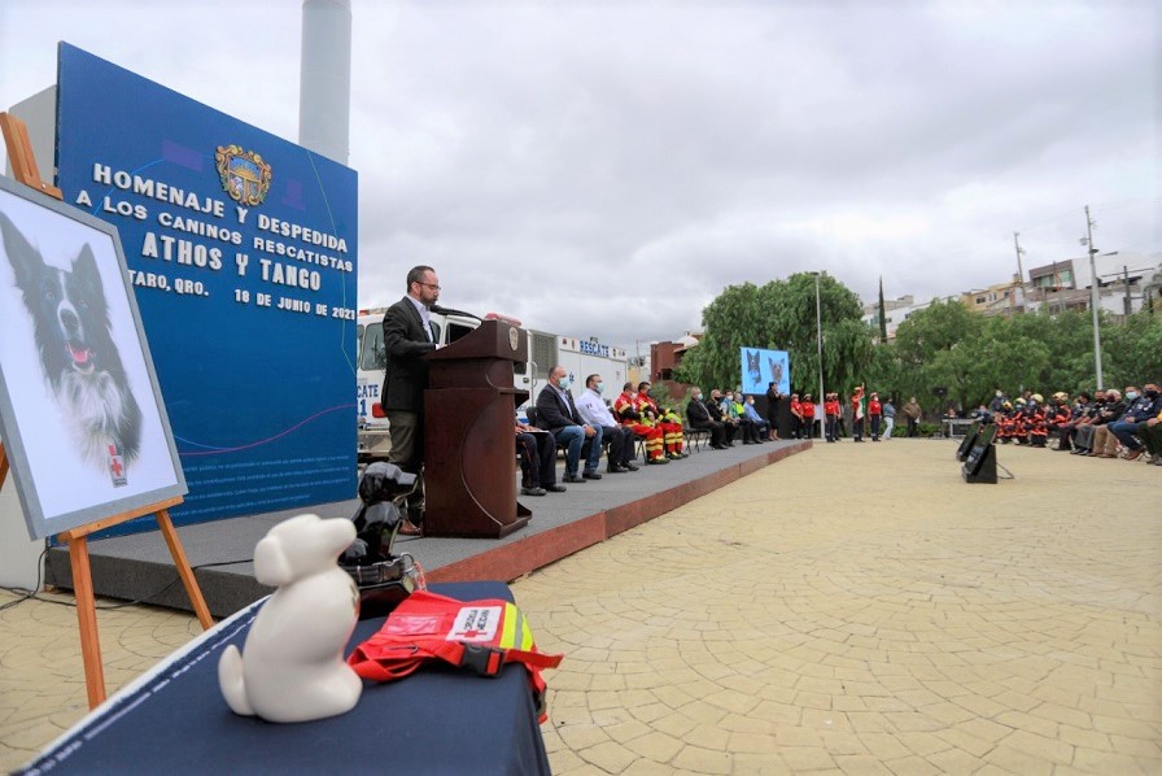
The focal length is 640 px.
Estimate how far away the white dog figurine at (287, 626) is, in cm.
115.3
